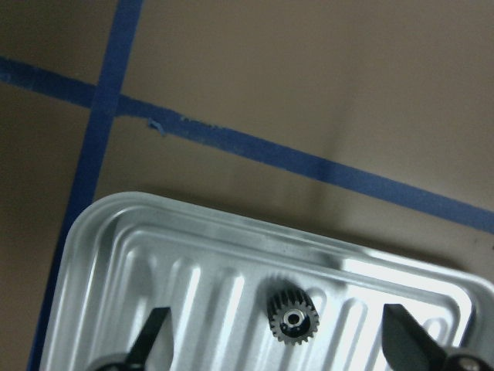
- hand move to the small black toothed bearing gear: Right: 0.7 centimetres; up: 0.3 centimetres; back: 0.4 centimetres
